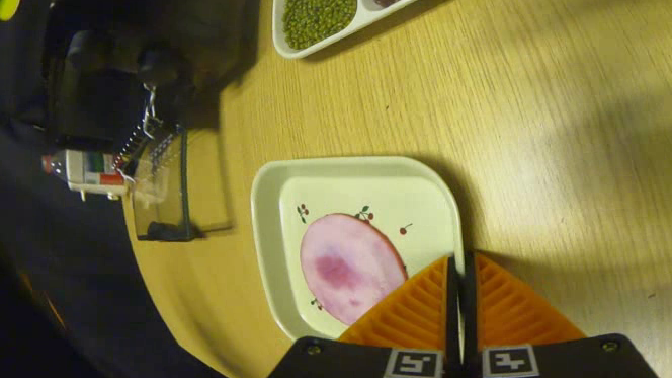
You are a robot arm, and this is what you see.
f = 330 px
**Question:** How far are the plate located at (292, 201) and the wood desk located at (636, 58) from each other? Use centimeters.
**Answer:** 21.7

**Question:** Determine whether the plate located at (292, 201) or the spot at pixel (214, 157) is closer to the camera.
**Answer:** plate located at (292, 201)

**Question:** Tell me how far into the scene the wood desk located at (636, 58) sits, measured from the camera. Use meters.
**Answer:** 0.079

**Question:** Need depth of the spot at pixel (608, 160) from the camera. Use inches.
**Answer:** 3.8

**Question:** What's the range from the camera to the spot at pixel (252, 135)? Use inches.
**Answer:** 10.2

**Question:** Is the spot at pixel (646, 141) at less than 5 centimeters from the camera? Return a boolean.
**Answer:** False

